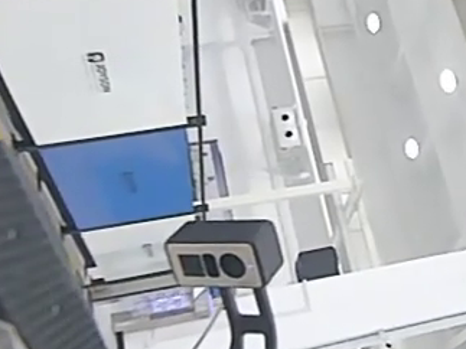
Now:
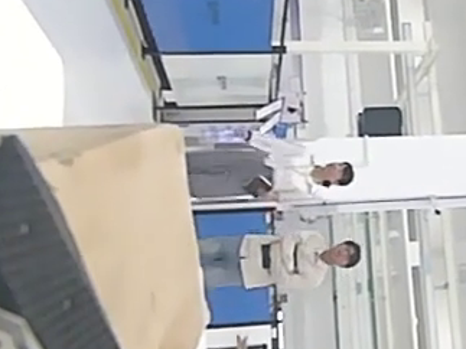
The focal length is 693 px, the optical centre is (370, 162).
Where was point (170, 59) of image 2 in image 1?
[92, 235]
